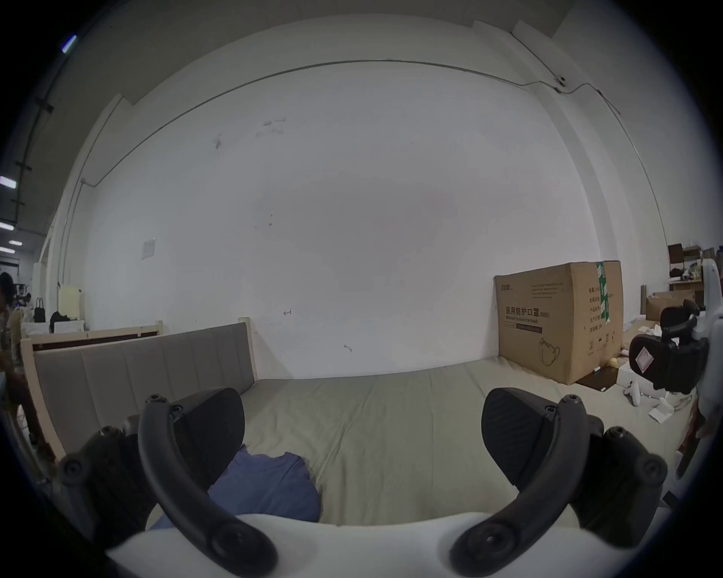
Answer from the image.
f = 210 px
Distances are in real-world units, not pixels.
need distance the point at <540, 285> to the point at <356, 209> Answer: 1.06 m
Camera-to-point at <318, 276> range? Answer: 1.19 m
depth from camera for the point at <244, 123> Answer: 1.27 m
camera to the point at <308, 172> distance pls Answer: 1.22 m
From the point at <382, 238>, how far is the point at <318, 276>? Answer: 0.42 m
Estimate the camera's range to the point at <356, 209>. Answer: 1.20 m
